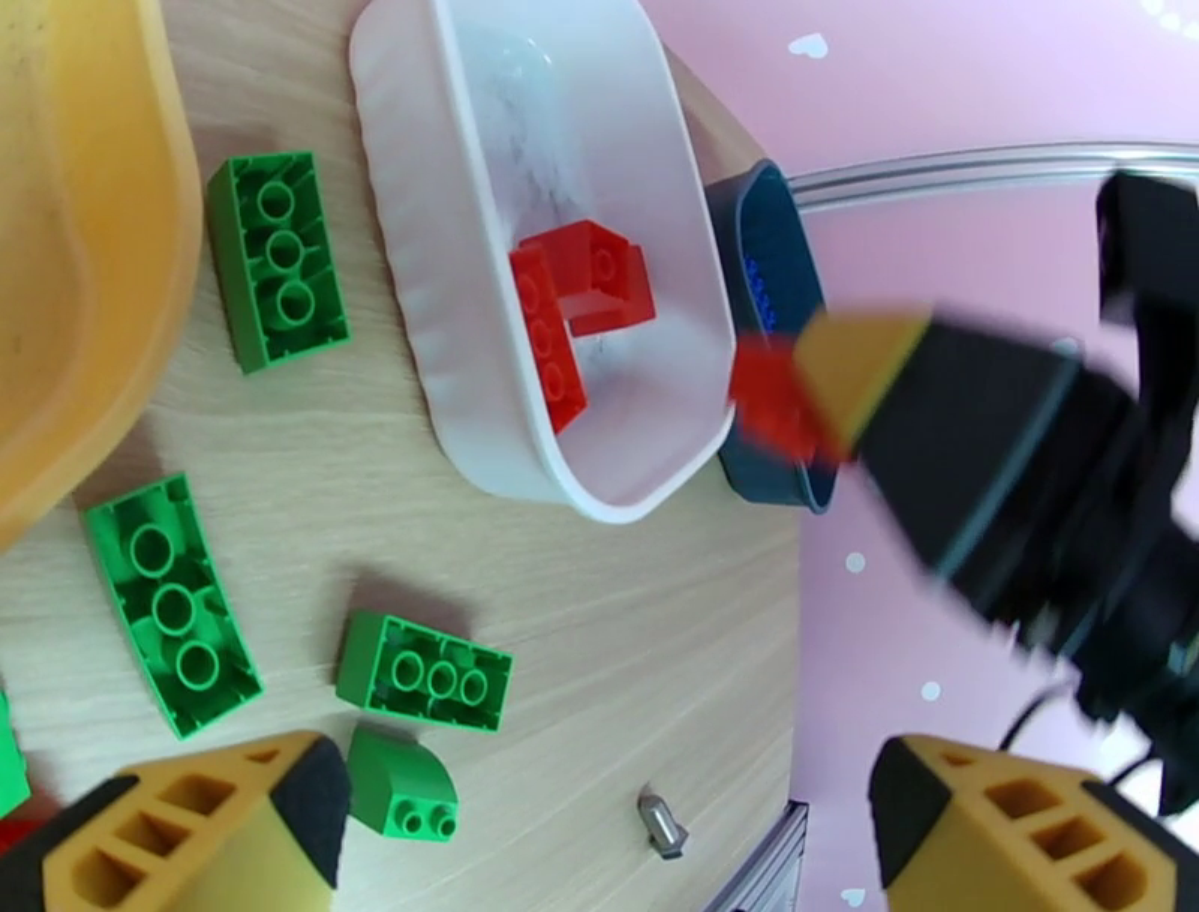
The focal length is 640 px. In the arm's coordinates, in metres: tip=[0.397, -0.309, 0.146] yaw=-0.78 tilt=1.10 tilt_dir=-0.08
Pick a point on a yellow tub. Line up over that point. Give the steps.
Yellow tub: pixel (102, 216)
Going straight down, the gripper lands at: (248, 657)
Gap right in the picture: about -0.069 m
Gap up in the picture: about 0.111 m
Picture right, in the arm's axes = (cos(yaw), sin(yaw)) = (cos(-0.78), sin(-0.78)) = (0.711, -0.703)
Picture up, in the arm's axes = (-sin(yaw), cos(yaw)) = (0.703, 0.711)
Move = gap right * picture right + gap up * picture up = -0.069 * (0.711, -0.703) + 0.111 * (0.703, 0.711) = (0.029, 0.127) m
Goal = tip + move = (0.397, -0.309) + (0.029, 0.127) = (0.426, -0.182) m
Distance to move = sqrt(0.029^2 + 0.127^2) = 0.130 m
Lined up to begin with (within 0.02 m)? 0.130 >= 0.02, so no
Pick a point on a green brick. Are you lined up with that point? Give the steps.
Green brick: pixel (405, 669)
Going straight down, the gripper lands at: (248, 657)
Gap right in the picture: about 0.051 m
Gap up in the picture: about -0.005 m
Picture right, in the arm's axes = (cos(yaw), sin(yaw)) = (cos(-0.78), sin(-0.78)) = (0.711, -0.703)
Picture up, in the arm's axes = (-sin(yaw), cos(yaw)) = (0.703, 0.711)
Move = gap right * picture right + gap up * picture up = 0.051 * (0.711, -0.703) + (-0.005) * (0.703, 0.711) = (0.033, -0.039) m
Goal = tip + move = (0.397, -0.309) + (0.033, -0.039) = (0.430, -0.348) m
Distance to move = sqrt(0.033^2 + (-0.039)^2) = 0.051 m
Lined up (within 0.02 m)? 0.051 >= 0.02, so no
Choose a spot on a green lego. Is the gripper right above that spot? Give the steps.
Green lego: pixel (147, 536)
Going straight down, the gripper lands at: (248, 657)
Gap right in the picture: about -0.039 m
Gap up in the picture: about 0.036 m
Picture right, in the arm's axes = (cos(yaw), sin(yaw)) = (cos(-0.78), sin(-0.78)) = (0.711, -0.703)
Picture up, in the arm's axes = (-sin(yaw), cos(yaw)) = (0.703, 0.711)
Move = gap right * picture right + gap up * picture up = -0.039 * (0.711, -0.703) + 0.036 * (0.703, 0.711) = (-0.002, 0.053) m
Goal = tip + move = (0.397, -0.309) + (-0.002, 0.053) = (0.395, -0.256) m
Distance to move = sqrt((-0.002)^2 + 0.053^2) = 0.053 m
Lined up (within 0.02 m)? 0.053 >= 0.02, so no
